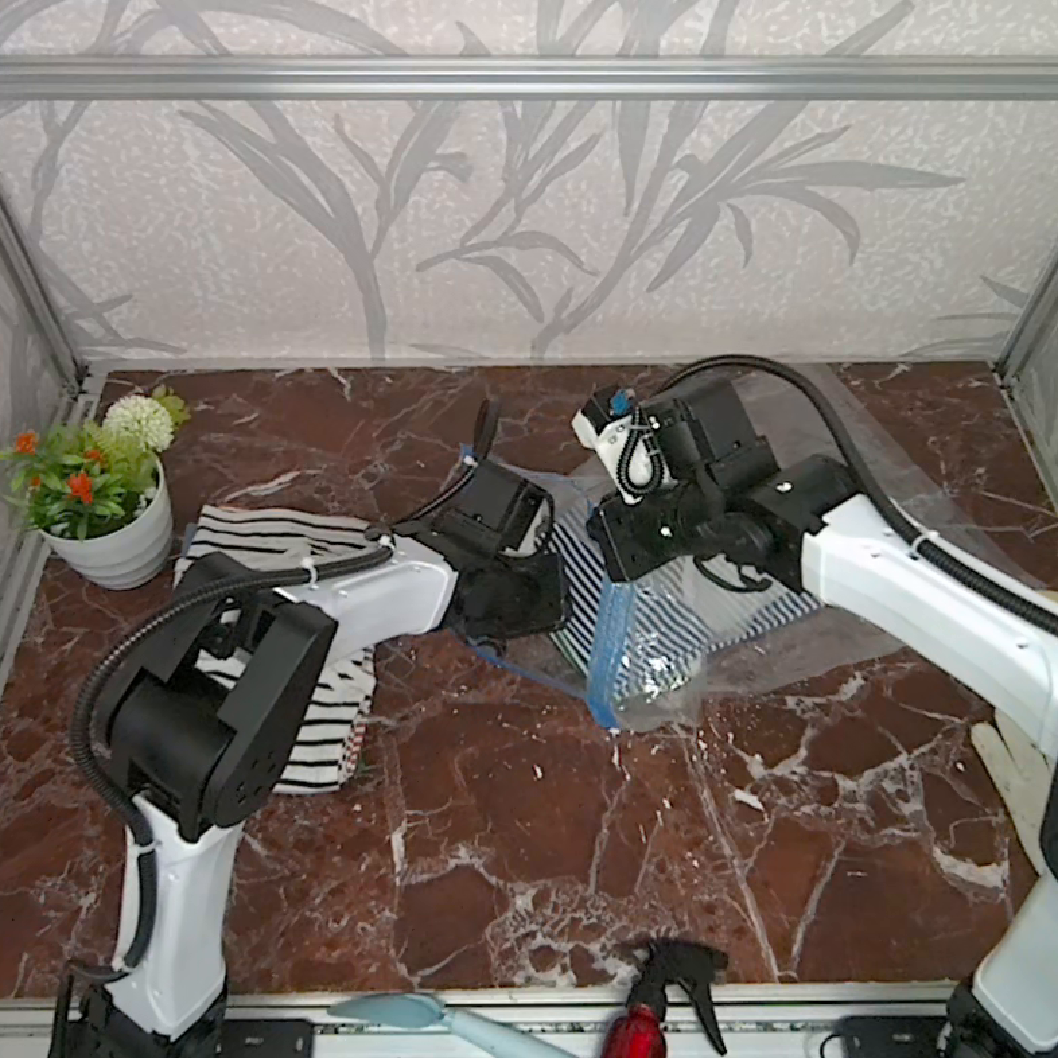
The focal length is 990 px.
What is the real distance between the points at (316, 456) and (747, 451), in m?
0.605
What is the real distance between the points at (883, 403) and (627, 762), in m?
0.571
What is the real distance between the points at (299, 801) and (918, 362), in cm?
91.1
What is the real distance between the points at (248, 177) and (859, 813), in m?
0.876
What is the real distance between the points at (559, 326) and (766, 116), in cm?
35.1
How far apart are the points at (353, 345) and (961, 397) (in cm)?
75.5
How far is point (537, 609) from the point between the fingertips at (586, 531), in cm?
8.4
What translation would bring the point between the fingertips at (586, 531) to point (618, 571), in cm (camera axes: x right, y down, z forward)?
1.6, 2.3, -10.8
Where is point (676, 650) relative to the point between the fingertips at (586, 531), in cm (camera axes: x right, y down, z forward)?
9.5, 12.3, 8.9
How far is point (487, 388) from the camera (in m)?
1.220
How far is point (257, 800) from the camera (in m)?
0.549
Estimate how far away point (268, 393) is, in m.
1.214
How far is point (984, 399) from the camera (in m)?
1.212
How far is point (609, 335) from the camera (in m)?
1.241
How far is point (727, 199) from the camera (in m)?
1.100
